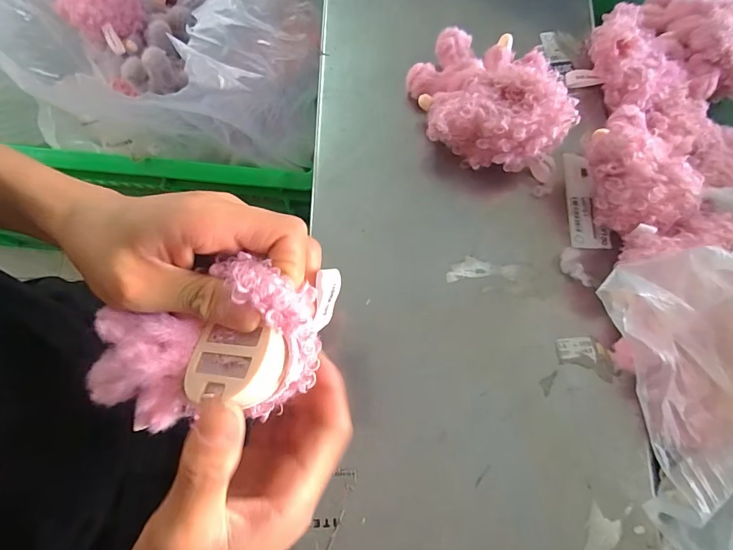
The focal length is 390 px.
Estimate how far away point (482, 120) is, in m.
0.269
